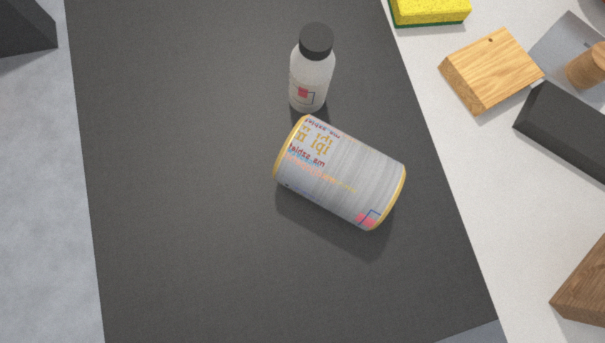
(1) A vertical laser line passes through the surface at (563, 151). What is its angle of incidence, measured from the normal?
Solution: 90°
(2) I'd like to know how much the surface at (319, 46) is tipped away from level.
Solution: 0°
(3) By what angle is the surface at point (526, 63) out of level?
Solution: 0°
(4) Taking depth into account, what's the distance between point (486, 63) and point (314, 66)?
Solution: 23 centimetres
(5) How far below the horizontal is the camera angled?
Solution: 75°
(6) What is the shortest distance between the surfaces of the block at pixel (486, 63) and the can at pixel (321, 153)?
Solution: 14 centimetres
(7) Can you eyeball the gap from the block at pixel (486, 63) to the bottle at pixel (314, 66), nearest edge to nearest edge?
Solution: 15 centimetres
